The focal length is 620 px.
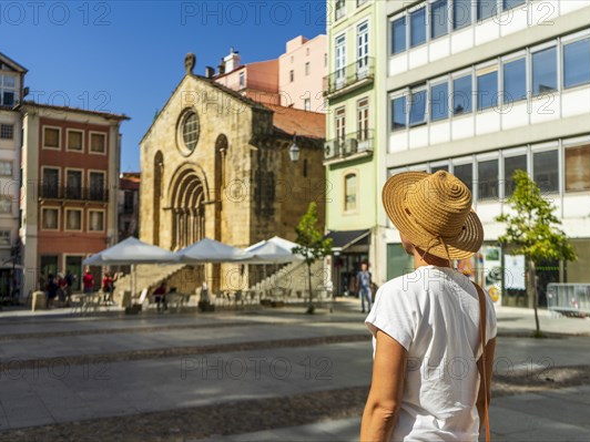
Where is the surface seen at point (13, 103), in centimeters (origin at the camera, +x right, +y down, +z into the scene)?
(-2146, -897, 4693)

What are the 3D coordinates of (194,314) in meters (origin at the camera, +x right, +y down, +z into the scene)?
(-3.79, 3.52, 23.28)

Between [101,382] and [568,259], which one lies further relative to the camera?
[568,259]

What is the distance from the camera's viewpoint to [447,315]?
2234mm

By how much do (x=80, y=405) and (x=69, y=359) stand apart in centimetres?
411

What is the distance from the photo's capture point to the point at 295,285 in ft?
113

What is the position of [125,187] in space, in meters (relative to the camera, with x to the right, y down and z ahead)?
(-17.36, -3.41, 63.22)

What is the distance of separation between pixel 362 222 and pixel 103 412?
2489 cm

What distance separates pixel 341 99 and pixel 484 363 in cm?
3159

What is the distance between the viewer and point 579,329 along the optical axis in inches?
659

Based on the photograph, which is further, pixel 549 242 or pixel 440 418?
pixel 549 242

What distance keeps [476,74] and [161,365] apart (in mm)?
19100

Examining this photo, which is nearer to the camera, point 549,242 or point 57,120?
point 549,242

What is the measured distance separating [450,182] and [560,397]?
6.66 m

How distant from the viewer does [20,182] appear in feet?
151

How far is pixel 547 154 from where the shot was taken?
22.1 m

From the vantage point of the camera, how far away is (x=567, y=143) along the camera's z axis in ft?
70.4

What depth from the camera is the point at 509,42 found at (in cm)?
2337

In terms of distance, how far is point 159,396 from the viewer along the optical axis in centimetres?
783

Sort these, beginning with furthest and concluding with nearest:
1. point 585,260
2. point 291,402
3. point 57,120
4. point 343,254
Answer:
point 57,120
point 343,254
point 585,260
point 291,402

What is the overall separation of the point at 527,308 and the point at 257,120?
21.1 metres

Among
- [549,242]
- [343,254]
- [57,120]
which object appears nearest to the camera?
[549,242]

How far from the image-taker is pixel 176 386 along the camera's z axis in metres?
8.52
